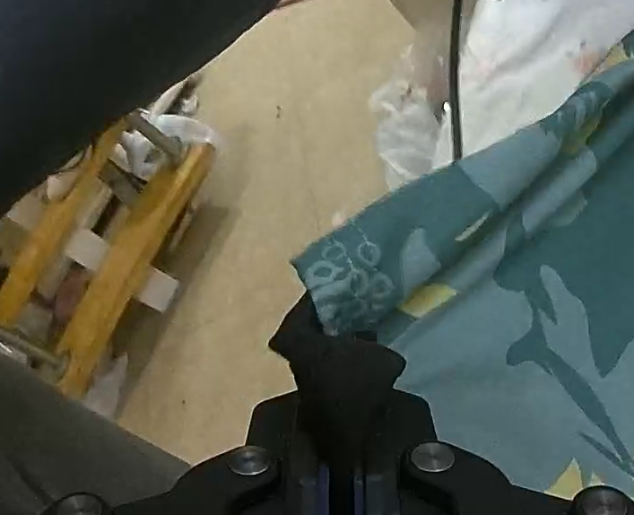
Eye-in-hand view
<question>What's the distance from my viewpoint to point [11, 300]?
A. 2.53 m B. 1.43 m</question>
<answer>B. 1.43 m</answer>
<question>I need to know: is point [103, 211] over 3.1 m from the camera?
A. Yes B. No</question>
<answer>B. No</answer>
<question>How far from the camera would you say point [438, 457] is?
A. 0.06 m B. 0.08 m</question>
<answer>B. 0.08 m</answer>
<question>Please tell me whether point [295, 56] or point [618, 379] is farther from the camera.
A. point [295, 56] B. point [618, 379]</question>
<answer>A. point [295, 56]</answer>
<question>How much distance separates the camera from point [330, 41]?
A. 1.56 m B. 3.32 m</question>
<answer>A. 1.56 m</answer>
